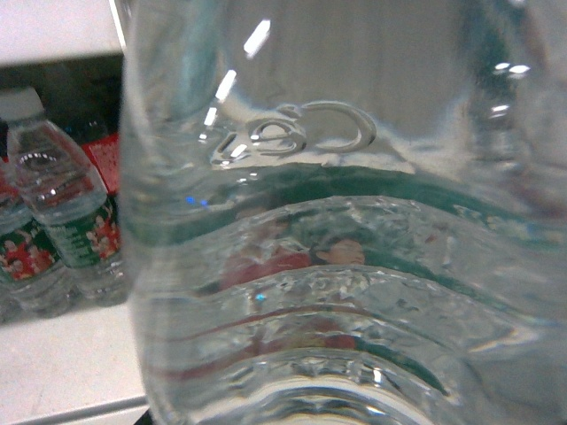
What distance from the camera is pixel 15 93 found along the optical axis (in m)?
0.27

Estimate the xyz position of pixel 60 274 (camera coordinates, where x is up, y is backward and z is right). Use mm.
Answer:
(-54, -364, -235)

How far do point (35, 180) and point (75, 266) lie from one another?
90 millimetres

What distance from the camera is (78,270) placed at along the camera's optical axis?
34.8 centimetres

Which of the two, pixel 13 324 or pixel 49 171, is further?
pixel 13 324

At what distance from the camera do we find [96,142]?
0.35m

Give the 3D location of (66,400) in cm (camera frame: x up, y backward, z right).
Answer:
(-15.4, -30.6, -19.2)

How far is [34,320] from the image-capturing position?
1.236 ft

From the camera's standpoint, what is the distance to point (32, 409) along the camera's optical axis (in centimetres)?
30.2

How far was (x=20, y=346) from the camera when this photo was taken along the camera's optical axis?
1.160 ft

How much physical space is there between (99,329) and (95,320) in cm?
1.6

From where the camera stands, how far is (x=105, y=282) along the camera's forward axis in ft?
1.20

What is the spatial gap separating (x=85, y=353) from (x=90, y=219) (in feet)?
0.43

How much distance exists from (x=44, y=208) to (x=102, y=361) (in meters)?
0.15

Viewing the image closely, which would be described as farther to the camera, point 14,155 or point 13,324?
point 13,324

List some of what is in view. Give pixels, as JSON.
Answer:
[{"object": "clear ribbed bottle", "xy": [337, 221]}]

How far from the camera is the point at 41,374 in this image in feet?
1.07
